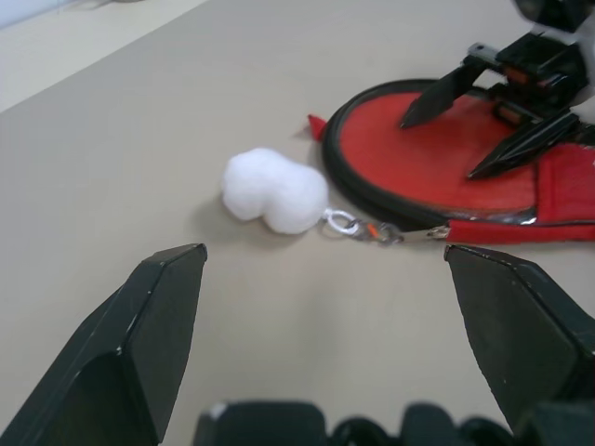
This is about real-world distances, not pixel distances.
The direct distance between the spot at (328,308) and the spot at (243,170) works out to 9.3 centimeters.
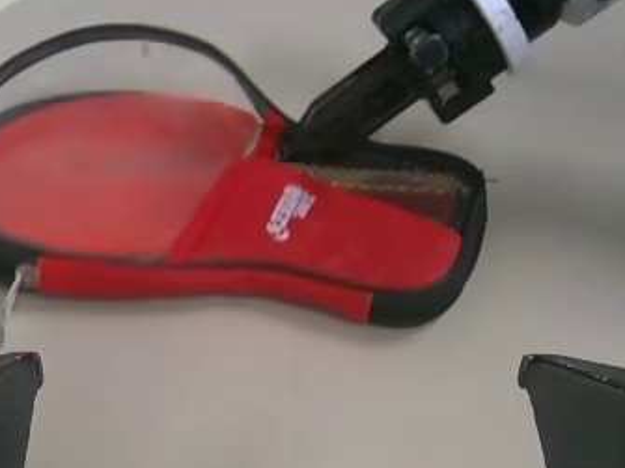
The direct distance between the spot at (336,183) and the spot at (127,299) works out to 11.4 centimeters.
